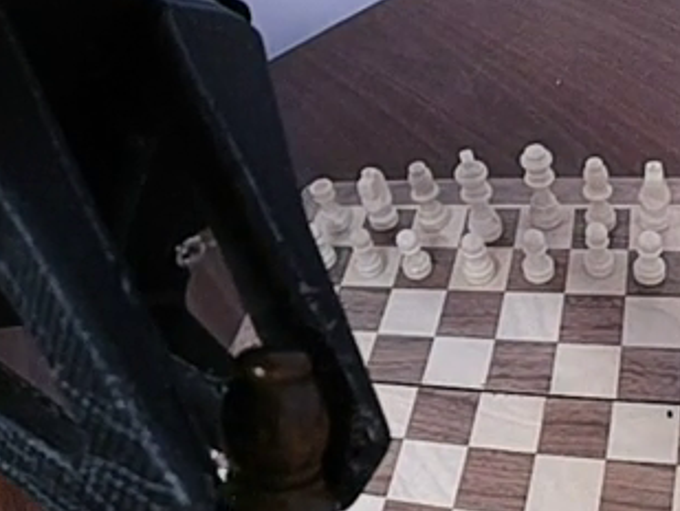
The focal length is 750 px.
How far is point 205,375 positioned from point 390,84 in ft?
1.610

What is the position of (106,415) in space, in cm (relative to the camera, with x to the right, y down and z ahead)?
(-2.3, 1.6, 7.1)

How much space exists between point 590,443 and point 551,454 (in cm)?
1.8

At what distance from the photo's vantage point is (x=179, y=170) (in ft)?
0.397

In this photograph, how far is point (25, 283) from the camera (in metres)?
0.074

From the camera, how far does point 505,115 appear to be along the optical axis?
50.5 cm

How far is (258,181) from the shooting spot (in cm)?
10.1

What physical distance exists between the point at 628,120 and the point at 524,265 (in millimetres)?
166

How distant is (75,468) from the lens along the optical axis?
7.6cm

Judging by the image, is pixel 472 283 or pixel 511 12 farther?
pixel 511 12

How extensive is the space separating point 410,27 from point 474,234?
296mm

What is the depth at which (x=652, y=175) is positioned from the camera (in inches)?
13.54

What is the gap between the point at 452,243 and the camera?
1.334ft

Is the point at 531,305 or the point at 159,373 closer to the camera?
the point at 159,373

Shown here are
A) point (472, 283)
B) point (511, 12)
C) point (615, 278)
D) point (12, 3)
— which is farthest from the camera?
point (511, 12)

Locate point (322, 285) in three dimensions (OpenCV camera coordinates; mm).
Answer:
(-2, 4, 95)

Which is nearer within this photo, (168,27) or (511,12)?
(168,27)

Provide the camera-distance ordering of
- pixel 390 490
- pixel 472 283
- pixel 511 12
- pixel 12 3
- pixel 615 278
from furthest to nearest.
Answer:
pixel 511 12 → pixel 472 283 → pixel 615 278 → pixel 390 490 → pixel 12 3

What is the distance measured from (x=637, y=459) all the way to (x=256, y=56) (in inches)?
9.72

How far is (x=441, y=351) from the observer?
358mm

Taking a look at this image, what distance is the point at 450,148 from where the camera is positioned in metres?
0.500

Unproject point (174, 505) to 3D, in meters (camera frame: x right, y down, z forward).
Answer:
(-0.016, 0.024, 0.068)

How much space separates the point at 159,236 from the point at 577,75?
0.452m
